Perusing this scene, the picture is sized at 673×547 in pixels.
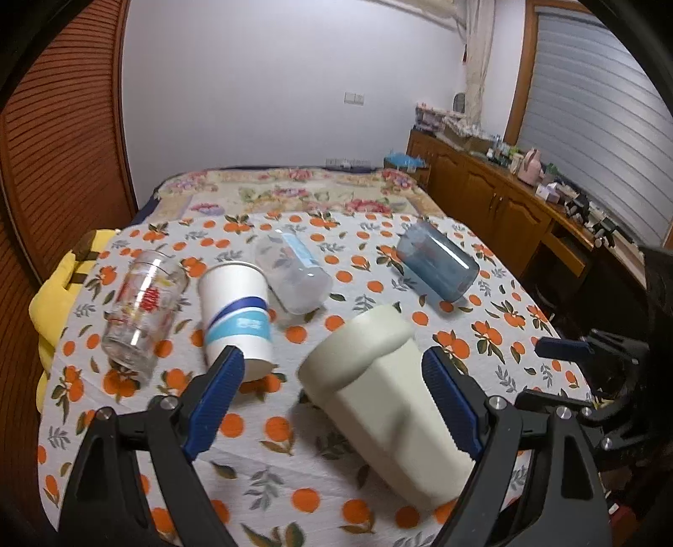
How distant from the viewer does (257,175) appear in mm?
1215

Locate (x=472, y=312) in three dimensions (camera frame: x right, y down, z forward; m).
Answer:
(0.180, 0.043, 0.303)

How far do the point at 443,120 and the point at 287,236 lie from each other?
1.96m

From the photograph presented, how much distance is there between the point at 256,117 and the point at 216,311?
6.696 ft

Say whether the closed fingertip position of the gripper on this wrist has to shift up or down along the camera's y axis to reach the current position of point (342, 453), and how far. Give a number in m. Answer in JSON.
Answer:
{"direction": "down", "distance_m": 0.099}

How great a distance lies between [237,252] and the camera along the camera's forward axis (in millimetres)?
326

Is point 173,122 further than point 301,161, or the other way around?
point 301,161

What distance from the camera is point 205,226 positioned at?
360mm

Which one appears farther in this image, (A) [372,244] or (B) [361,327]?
(A) [372,244]

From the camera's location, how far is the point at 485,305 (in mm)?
318

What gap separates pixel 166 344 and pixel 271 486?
0.16m

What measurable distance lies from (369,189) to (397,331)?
3.947ft

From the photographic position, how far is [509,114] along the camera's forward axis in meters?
1.35

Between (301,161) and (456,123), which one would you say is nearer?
(456,123)

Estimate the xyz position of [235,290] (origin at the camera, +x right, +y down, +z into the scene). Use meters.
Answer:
(-0.079, 0.009, 0.195)

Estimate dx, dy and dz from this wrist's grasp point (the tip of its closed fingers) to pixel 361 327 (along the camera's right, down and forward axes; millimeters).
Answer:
(16, -6, 20)

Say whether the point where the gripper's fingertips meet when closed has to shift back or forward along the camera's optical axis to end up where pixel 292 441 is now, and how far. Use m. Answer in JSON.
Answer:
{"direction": "forward", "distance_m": 0.038}

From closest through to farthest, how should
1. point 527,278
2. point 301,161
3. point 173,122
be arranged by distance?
1. point 527,278
2. point 173,122
3. point 301,161

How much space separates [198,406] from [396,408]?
10.4 centimetres

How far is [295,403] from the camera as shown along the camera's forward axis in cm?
19.3

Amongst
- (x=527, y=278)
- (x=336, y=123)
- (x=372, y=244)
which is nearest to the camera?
(x=372, y=244)

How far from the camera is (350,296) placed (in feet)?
0.97

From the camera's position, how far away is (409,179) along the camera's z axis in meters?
1.37

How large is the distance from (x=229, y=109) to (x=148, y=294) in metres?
2.01

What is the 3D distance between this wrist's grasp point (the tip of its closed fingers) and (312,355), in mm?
26

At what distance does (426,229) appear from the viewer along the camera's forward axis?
312 mm

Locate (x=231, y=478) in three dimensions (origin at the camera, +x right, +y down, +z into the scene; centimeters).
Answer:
(-7.6, 14.5, 13.6)
